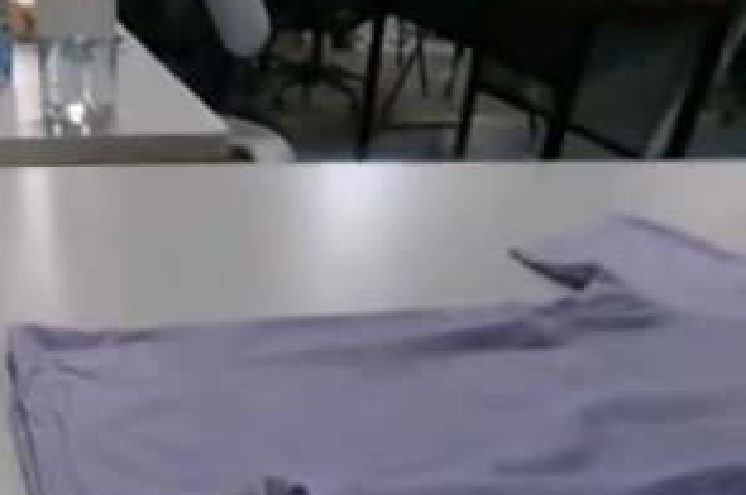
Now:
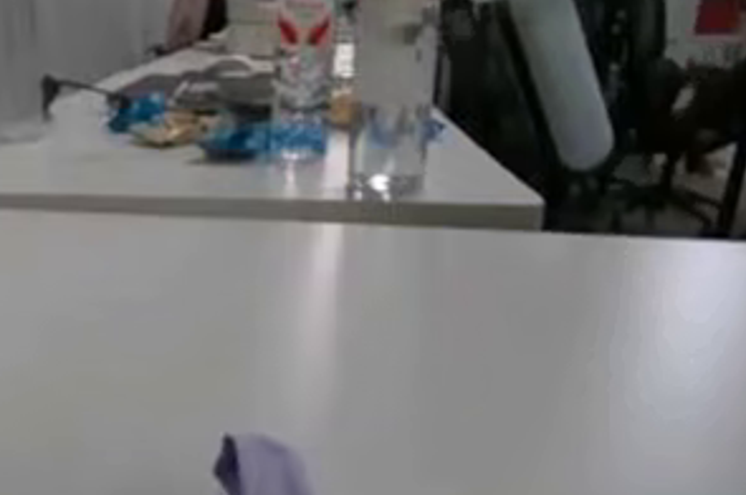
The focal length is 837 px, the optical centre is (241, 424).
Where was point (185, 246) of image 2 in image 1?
out of view
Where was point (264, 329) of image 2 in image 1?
[11, 297]
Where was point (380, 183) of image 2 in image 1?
[77, 114]
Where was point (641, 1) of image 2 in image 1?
out of view
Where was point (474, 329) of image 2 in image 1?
[197, 275]
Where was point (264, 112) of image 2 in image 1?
out of view
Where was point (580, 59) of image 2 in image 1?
out of view
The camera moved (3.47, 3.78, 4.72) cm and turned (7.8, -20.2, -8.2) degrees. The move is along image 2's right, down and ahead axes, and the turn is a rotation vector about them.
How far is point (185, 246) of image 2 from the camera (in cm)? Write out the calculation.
Match in image 1: out of view, so can't triangulate
Estimated depth ≈ 56.2 cm
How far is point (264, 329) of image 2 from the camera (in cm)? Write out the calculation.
Match in image 1: (11, 297)
Lens distortion: small
Without the rotation = (11, 297) rotated by (-7.8, 20.2, 8.2) degrees = (324, 405)
Shift in y = 405 − 329 = 76 px
Pixels from centre = 405 − 424 = -19 px
Depth = (focal length × move down − pixels from centre × move ahead) ÷ shift = (837 × 3.78 − (-19) × 4.72) ÷ 76 = (3163.86 − (-89.68)) ÷ 76 = 3253.54 ÷ 76 = 42.8 cm
